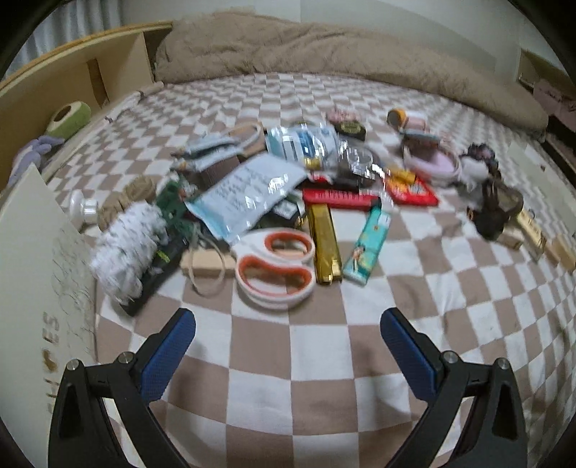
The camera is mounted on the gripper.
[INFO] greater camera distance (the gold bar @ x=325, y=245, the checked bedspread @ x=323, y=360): gold bar
